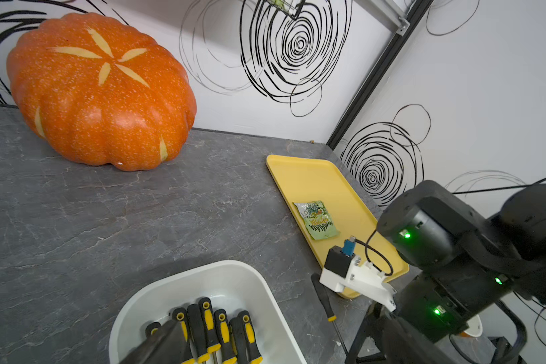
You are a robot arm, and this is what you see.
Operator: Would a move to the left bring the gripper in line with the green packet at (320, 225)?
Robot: no
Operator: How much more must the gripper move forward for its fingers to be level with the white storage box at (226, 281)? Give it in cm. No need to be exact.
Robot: 17 cm
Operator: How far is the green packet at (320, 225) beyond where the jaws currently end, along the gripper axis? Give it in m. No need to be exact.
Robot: 0.37 m
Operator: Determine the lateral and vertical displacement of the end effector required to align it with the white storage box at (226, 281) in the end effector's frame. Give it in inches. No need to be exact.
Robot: left: 3 in, down: 6 in
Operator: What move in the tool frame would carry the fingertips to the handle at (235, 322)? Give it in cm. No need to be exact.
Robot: left: 6 cm, down: 17 cm, forward: 13 cm
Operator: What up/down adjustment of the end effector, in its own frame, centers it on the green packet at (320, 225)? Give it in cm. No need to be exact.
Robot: down: 19 cm
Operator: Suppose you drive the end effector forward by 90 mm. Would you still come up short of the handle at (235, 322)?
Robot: yes
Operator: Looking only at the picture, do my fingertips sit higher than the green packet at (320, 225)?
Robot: no
